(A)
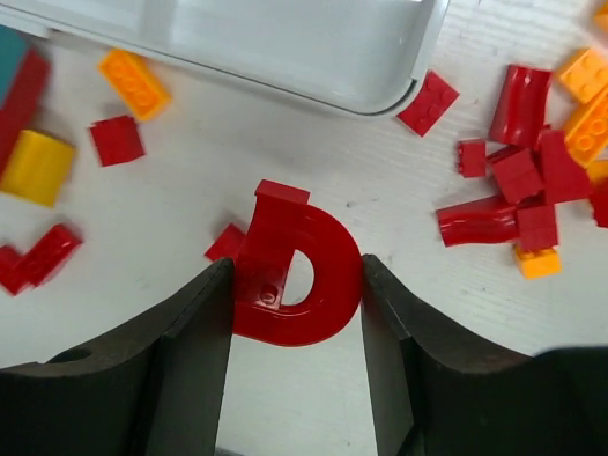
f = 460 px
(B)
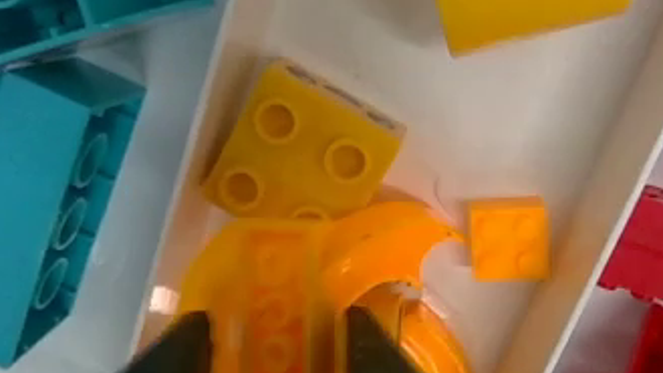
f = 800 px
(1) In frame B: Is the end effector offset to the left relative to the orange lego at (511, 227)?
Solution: yes
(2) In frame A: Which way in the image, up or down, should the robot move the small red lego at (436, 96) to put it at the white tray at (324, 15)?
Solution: up
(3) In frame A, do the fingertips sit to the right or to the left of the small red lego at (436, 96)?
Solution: left
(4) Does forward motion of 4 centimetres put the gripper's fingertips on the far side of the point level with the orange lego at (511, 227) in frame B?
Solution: yes
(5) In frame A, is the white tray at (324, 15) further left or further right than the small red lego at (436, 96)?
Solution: left
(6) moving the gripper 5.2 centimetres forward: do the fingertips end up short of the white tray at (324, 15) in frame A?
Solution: yes
